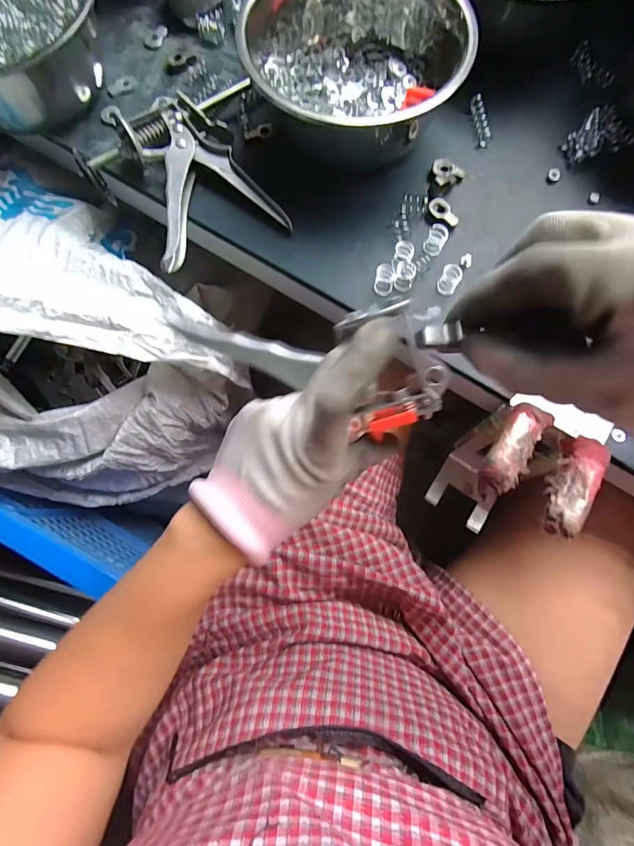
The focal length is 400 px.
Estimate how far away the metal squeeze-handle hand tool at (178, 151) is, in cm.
34.4
